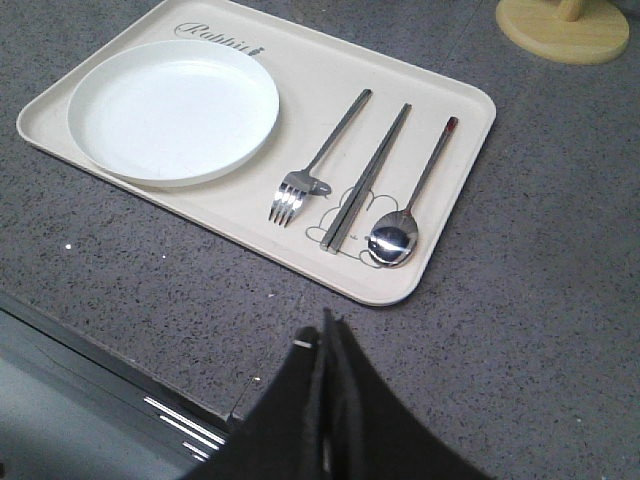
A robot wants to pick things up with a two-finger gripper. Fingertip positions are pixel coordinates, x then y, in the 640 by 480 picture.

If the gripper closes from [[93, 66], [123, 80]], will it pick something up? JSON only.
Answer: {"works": true}

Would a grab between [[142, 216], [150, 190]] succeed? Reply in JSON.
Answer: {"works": false, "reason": "misses"}

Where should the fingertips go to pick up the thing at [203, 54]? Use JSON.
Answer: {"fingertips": [[59, 113], [92, 116]]}

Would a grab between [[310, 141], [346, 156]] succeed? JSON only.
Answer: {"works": true}

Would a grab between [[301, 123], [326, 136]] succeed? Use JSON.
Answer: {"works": false, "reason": "misses"}

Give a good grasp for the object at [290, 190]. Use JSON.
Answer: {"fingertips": [[314, 142], [341, 155]]}

